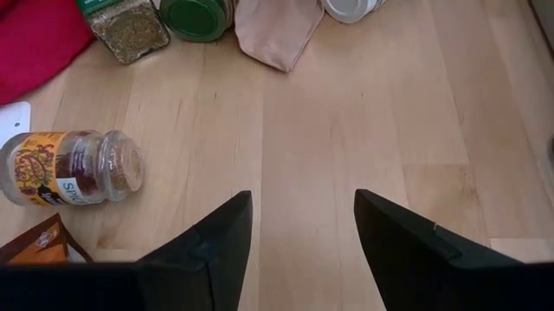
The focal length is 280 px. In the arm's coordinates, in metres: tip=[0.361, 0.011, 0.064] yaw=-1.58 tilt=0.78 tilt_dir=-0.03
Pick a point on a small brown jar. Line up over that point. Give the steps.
Small brown jar: pixel (74, 168)
Going straight down, the gripper lands at: (292, 230)
Offset right in the image ≈ -0.111 m
Offset up in the image ≈ 0.022 m
Image right, in the arm's axes = (cos(yaw), sin(yaw)) = (cos(-1.58), sin(-1.58)) = (-0.009, -1.000)
Image up, in the arm's axes = (-sin(yaw), cos(yaw)) = (1.000, -0.009)
Move = offset right × image right + offset up × image up = -0.111 × (-0.009, -1.000) + 0.022 × (1.000, -0.009) = (0.023, 0.111) m
Target = tip + move = (0.361, 0.011) + (0.023, 0.111) = (0.384, 0.122) m
Length of the move = √(0.023² + 0.111²) = 0.113 m
Lined up already (within 0.02 m)? 0.113 ≥ 0.02, so no
